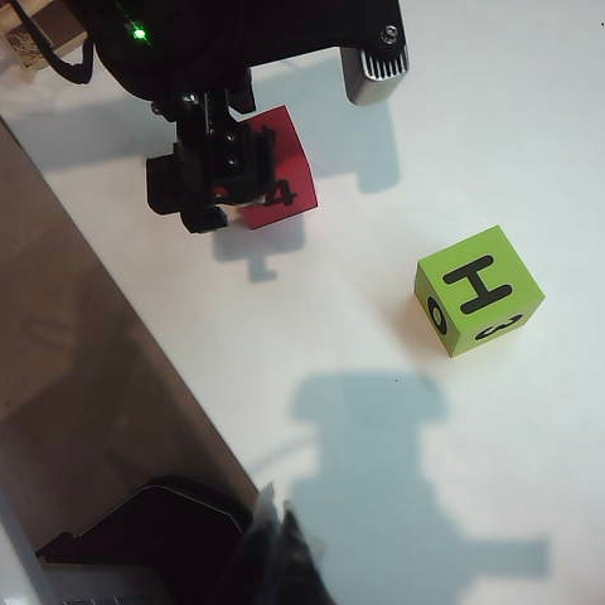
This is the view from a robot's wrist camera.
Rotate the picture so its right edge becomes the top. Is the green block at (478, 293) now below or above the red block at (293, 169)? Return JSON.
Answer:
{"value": "above"}
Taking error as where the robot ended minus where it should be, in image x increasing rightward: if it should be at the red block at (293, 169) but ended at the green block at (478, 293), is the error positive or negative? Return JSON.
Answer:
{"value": "positive"}
